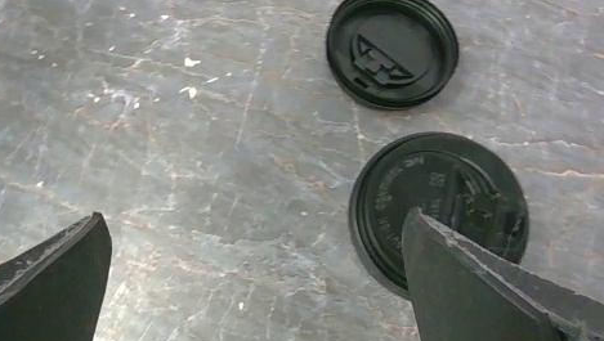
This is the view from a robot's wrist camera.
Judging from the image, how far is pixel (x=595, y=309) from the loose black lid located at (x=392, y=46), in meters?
0.334 meters
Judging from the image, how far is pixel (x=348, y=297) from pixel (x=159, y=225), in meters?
0.137 meters
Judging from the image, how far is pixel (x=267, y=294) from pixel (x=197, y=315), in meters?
0.048 meters
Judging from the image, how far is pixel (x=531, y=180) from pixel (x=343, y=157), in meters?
0.129 meters
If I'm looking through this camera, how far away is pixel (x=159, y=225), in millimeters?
I'd estimate 379 millimeters.
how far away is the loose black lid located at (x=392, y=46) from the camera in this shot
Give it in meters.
It's 0.403 meters away.
